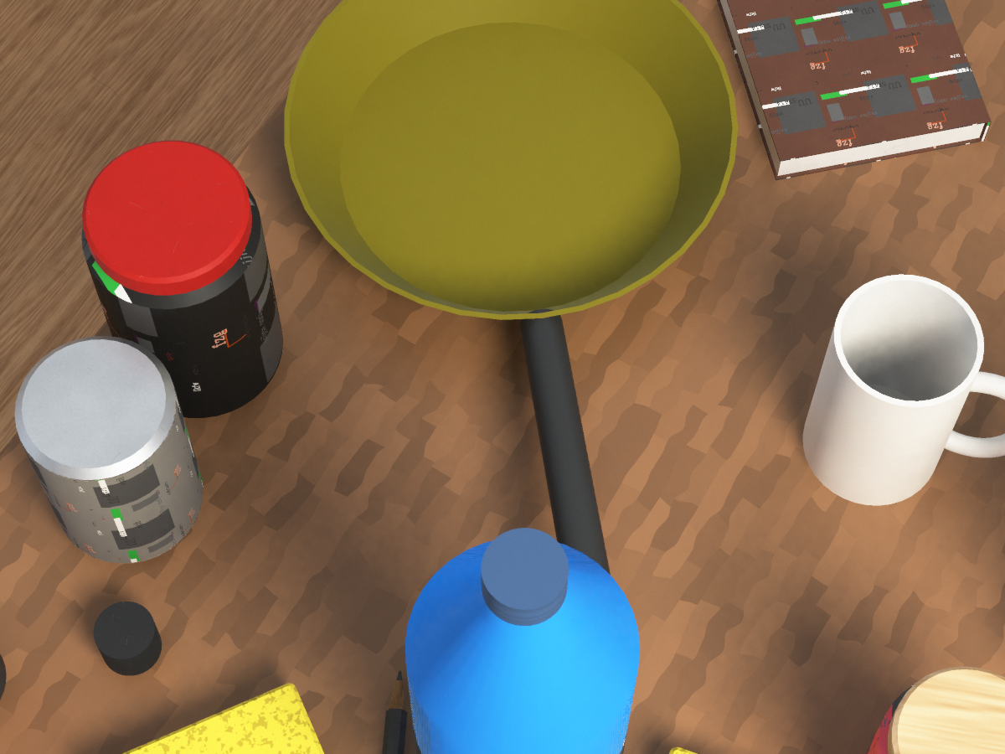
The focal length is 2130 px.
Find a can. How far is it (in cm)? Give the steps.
Position in the image: (110, 448)
Endpoints: (36, 474), (185, 425)
Size in the image = sqrt((185 - 36)^2 + (474 - 425)^2) = 157 px
Real size ≈ 7.2 cm
Depth = focal length * real size / size in the image = 2130 * 7.2 / 157 = 97.7 cm
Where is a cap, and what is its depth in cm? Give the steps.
Position in the image: (127, 638)
Endpoints: (112, 604), (143, 672)
Size in the image = sqrt((143 - 112)^2 + (672 - 604)^2) = 75 px
Real size ≈ 3.6 cm
Depth = focal length * real size / size in the image = 2130 * 3.6 / 75 = 102.2 cm
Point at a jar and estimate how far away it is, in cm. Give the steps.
Position in the image: (185, 271)
Endpoints: (102, 306), (266, 251)
Size in the image = sqrt((266 - 102)^2 + (306 - 251)^2) = 173 px
Real size ≈ 8.2 cm
Depth = focal length * real size / size in the image = 2130 * 8.2 / 173 = 101.0 cm
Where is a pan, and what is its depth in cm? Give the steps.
Position in the image: (514, 170)
Endpoints: (292, 181), (638, 285)
Size in the image = sqrt((638 - 292)^2 + (285 - 181)^2) = 361 px
Real size ≈ 18.8 cm
Depth = focal length * real size / size in the image = 2130 * 18.8 / 361 = 110.9 cm
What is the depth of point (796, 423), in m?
1.10
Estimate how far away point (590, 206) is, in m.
1.15
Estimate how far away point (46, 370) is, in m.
0.99
